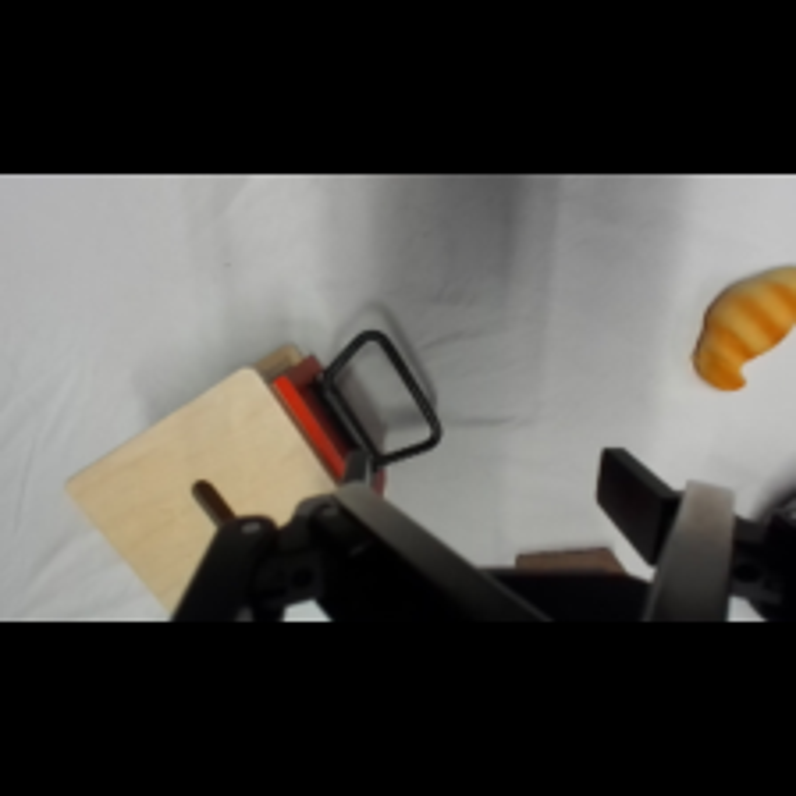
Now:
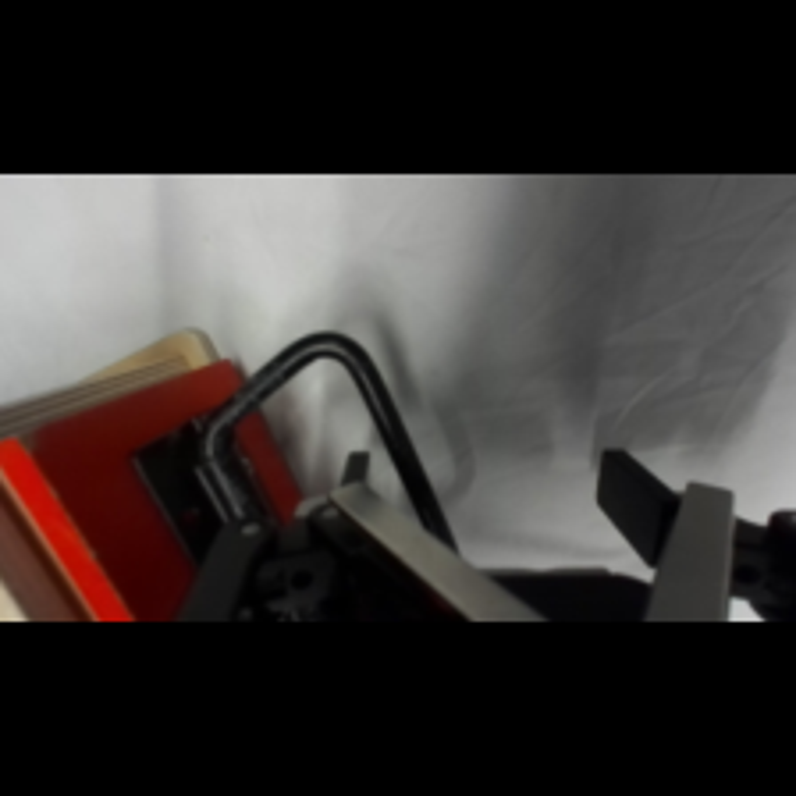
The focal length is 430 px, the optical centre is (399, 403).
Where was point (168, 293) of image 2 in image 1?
[275, 326]
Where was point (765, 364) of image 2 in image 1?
[545, 319]
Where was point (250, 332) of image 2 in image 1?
[318, 339]
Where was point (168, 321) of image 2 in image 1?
[275, 340]
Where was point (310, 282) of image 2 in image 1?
[346, 312]
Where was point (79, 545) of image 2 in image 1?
[305, 411]
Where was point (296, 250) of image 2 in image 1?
[338, 298]
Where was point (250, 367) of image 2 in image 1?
[319, 357]
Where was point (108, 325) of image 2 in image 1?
[242, 347]
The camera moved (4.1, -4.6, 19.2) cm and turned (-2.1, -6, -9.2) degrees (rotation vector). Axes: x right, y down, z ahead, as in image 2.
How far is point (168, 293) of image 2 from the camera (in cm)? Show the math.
Same point in image 1: (275, 326)
Lens distortion: small
With the camera's turn undone = (275, 326) rotated by (2.1, 6, 9.2) degrees = (336, 297)
Parallax in x = 336 - 168 = 168 px
Pixels from centre = 336 - 399 = -63 px
Depth = (focal length * move right - pixels from centre * move ahead) / parallax = (430 * 4.1 - (-63) * 19.2) / 168 = (1763 - (-1209.6)) / 168 = 2972.6 / 168 = 17.7 cm
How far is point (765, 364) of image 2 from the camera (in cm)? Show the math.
Same point in image 1: (545, 319)
Lens distortion: small
With the camera's turn undone = (545, 319) rotated by (2.1, 6, 9.2) degrees = (612, 328)
Parallax in x = 612 - 765 = -153 px
Pixels from centre = 612 - 399 = 213 px
Depth = (focal length * move right - pixels from centre * move ahead) / parallax = (430 * 4.1 - 213 * 19.2) / (-153) = (1763 - 4089.6) / (-153) = -2326.6 / (-153) = 15.2 cm
